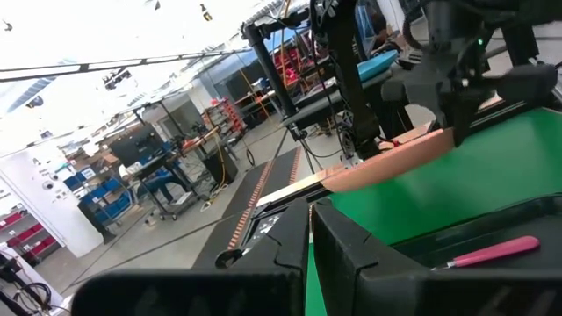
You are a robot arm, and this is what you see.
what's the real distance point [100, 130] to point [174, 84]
156 cm
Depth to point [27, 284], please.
281 cm
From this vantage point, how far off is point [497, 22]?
31 cm
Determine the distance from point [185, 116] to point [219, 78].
100 cm
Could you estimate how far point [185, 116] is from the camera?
540 cm
